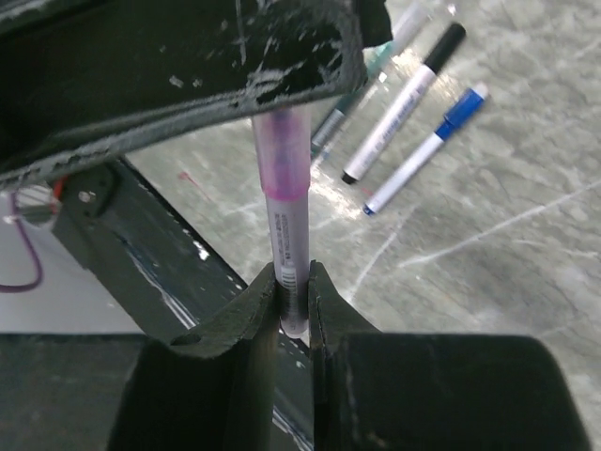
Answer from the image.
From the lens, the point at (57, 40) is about 6.1 centimeters away.
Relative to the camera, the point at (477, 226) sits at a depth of 24.6 centimeters.
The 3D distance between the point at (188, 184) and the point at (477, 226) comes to 24.0 centimeters.
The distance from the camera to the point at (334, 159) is 27.7 centimeters.
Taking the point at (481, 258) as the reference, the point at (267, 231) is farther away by 5.9 centimeters.
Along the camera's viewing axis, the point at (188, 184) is 33.2 centimeters out.
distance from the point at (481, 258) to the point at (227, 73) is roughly 23.2 centimeters
